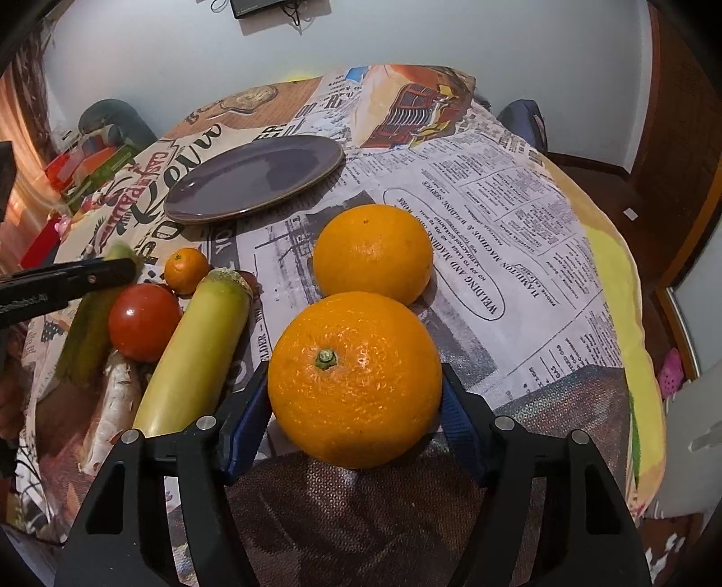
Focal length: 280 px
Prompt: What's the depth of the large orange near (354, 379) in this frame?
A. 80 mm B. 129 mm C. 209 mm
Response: A

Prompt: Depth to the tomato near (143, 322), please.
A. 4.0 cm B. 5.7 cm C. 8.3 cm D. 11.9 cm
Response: D

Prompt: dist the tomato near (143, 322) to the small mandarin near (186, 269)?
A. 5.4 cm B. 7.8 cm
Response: A

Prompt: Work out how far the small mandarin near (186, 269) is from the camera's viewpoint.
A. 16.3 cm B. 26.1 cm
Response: A

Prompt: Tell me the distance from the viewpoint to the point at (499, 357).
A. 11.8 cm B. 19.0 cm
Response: A

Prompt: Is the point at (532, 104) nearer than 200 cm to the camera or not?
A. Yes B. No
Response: A

